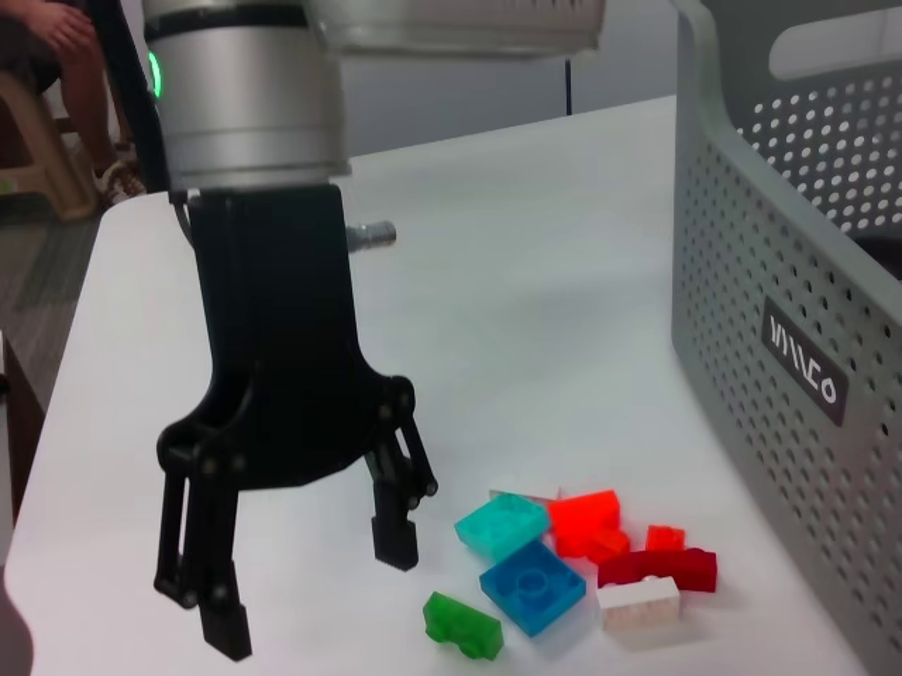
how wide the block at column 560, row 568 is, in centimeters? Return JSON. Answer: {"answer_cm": 3.3}
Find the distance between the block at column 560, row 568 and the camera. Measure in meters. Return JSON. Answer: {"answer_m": 0.361}
